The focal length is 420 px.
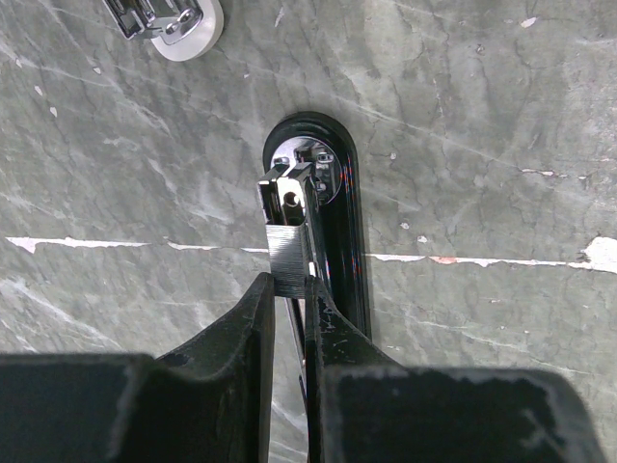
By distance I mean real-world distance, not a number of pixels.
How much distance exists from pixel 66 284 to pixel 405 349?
199 millimetres

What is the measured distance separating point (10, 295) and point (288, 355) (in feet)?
0.800

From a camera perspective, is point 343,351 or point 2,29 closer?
point 343,351

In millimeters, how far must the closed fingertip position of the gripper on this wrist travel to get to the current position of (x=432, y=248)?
60

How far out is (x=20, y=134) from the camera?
0.677 ft

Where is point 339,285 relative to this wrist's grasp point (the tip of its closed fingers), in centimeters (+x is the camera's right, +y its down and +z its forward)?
(1.9, 0.5, 2.6)

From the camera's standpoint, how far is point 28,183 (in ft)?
0.721

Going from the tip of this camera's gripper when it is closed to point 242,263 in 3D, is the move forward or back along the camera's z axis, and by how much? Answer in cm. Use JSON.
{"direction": "forward", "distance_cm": 5.1}

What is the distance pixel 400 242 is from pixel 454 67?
0.226 feet

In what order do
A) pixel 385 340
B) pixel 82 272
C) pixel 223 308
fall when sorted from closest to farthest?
pixel 385 340 < pixel 223 308 < pixel 82 272

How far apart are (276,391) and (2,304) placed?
0.275m

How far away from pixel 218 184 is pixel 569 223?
0.459ft

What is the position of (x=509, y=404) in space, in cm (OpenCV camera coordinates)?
(1.6, 1.3, 3.2)

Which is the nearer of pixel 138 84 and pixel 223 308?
pixel 138 84

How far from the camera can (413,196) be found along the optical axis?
0.161 m

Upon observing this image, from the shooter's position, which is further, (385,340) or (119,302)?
(119,302)

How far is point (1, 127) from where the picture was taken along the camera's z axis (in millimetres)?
208

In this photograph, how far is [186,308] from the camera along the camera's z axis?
0.740 ft

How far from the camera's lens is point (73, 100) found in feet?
0.618

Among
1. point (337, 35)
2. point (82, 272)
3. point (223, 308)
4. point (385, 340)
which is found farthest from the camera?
point (82, 272)

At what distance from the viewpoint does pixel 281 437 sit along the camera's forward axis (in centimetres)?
10.7

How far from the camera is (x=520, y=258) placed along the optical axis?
159 millimetres

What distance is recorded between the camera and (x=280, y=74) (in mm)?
156

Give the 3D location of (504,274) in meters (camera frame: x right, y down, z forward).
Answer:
(0.078, 0.017, 0.164)

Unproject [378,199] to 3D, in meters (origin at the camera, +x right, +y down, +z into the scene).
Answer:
(0.028, -0.013, 0.166)

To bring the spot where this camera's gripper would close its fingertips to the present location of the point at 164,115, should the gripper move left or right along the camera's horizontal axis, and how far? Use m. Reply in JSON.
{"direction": "left", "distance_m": 0.056}

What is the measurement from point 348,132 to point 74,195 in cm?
14.8
